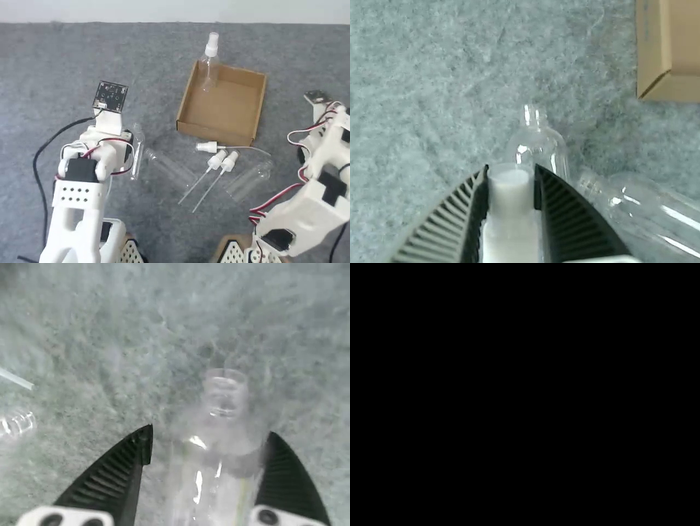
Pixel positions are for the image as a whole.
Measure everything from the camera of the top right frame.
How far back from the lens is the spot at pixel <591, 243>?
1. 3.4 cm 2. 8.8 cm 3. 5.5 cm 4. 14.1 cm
2
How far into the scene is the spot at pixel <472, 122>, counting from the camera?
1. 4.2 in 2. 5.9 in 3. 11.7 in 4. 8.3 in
4
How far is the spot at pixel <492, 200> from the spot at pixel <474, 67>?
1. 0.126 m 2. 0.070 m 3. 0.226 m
1
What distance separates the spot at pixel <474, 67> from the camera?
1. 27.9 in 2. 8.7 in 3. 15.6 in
2
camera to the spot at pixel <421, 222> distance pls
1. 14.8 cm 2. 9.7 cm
2
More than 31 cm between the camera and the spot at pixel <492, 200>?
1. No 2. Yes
1
